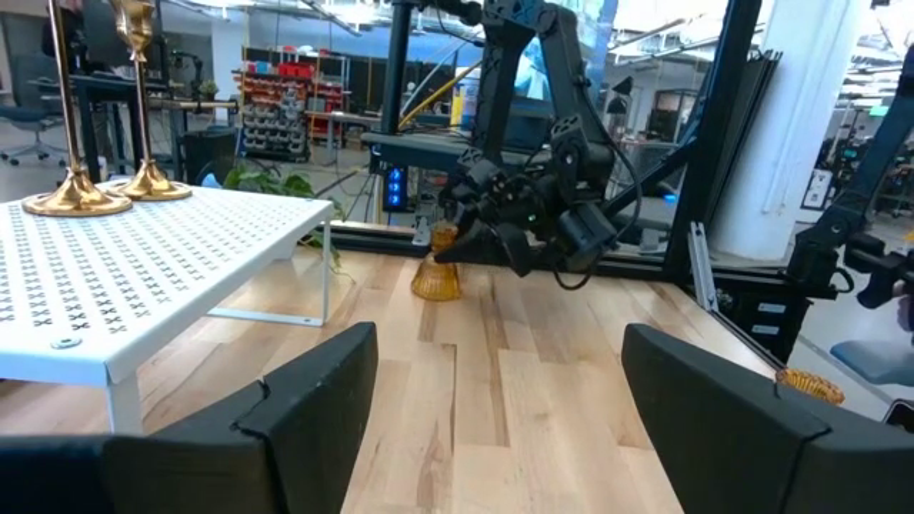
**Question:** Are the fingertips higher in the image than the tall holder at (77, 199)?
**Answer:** No

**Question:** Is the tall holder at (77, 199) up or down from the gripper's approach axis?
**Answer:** Down

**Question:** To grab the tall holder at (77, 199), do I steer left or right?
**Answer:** Left

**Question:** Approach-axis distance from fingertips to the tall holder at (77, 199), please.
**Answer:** About 28.4 cm

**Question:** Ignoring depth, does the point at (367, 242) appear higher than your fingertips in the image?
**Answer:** Yes

